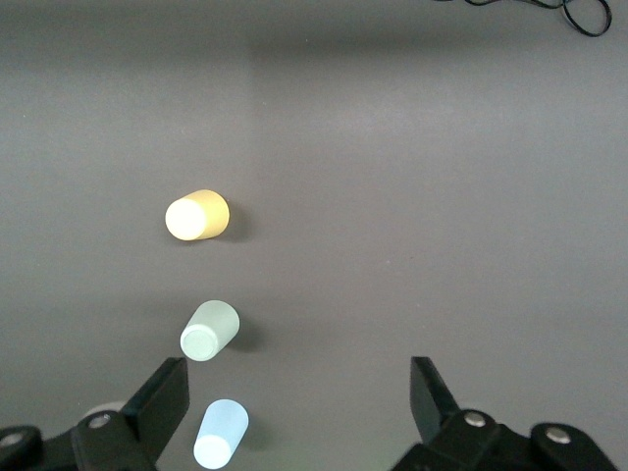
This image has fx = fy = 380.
### So how far away from us is pixel (407, 28) in this picture?
A) 30 cm
B) 54 cm
B

### For this image, determine the depth of pixel (29, 67).
A) 33 cm
B) 57 cm
C) 99 cm
D) 173 cm
B

### Let me know the depth of pixel (236, 285).
A) 19 cm
B) 34 cm
C) 61 cm
C

